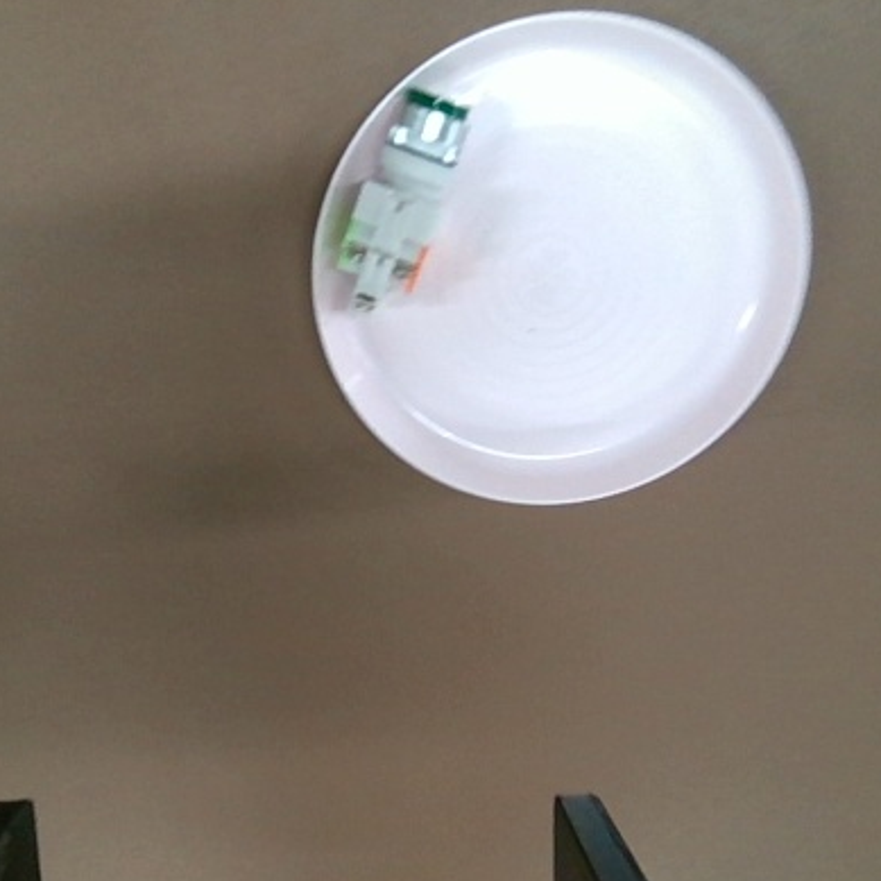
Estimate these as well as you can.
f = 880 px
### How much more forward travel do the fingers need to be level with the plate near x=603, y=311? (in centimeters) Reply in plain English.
To be level with the plate near x=603, y=311, the gripper must still advance 20.0 centimetres.

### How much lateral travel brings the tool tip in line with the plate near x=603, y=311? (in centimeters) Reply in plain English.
Centering the tool tip on the plate near x=603, y=311 calls for a sideways translation of 11.3 centimetres to the right.

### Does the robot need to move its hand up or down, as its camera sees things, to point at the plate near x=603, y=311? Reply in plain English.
To be aimed dead at the plate near x=603, y=311, I should move in my camera view up.

